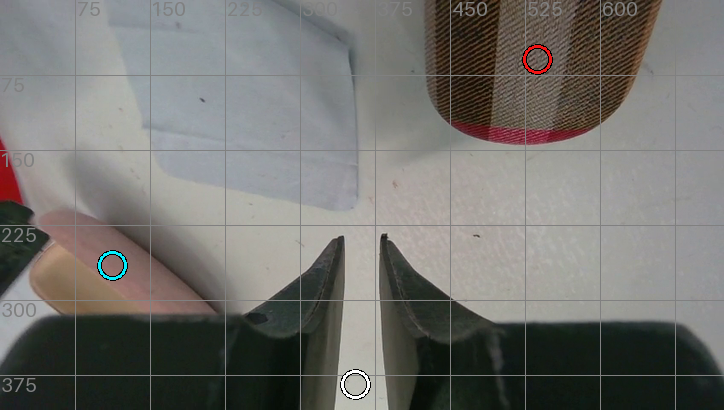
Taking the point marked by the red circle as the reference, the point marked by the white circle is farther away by 17.8 cm.
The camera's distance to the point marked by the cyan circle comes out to 23.0 cm.
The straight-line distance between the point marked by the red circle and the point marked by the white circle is 25.6 cm.
